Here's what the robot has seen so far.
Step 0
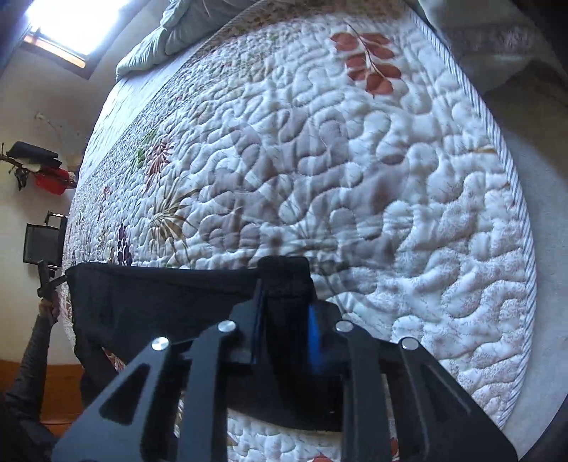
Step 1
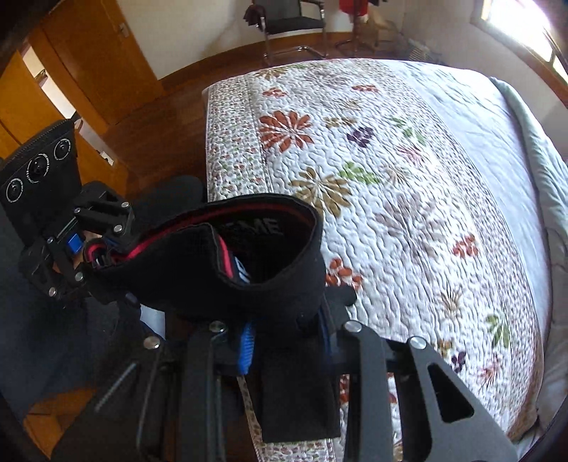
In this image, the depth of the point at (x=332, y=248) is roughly 16.7 inches.
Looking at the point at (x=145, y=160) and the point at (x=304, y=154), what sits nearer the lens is the point at (x=304, y=154).
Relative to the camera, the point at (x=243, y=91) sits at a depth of 26.2 inches.
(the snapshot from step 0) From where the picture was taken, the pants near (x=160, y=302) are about 6.5 inches away.
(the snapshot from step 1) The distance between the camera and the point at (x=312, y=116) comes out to 22.3 inches.
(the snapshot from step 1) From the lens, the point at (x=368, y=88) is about 24.1 inches away.
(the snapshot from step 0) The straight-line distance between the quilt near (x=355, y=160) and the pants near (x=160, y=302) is 7.5 inches.
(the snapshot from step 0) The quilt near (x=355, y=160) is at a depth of 4.5 inches.
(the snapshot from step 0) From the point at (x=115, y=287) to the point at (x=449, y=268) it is 13.2 inches.
